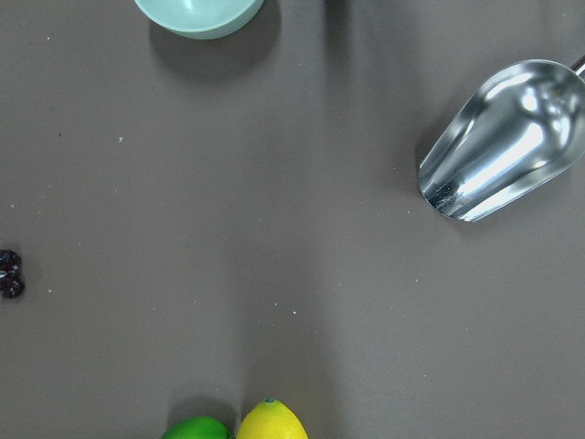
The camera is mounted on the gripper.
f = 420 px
Is the spot at (39, 326) at a shallower depth than the metal scoop at (503, 137)? Yes or no?

no

Distance of the spot at (416, 37) relative to the metal scoop at (503, 137)? Reply in plain English.

Around 126 millimetres, point to point.

camera to the spot at (24, 326) distance pls
Reply in plain English.

Its depth is about 440 millimetres.

From the viewpoint of this shot, is the spot at (266, 126) under 260 millimetres away? Yes or no?

no

Looking at this photo, what's the depth of the spot at (416, 37)? Reply in plain English.

I'd say 399 millimetres.

What's the spatial distance between the spot at (345, 339) and the spot at (266, 126)? Reply in plain English.

It comes to 218 millimetres.

I want to know how far the spot at (345, 339) is from the camera. Reply in plain English.

The spot at (345, 339) sits about 399 millimetres away.

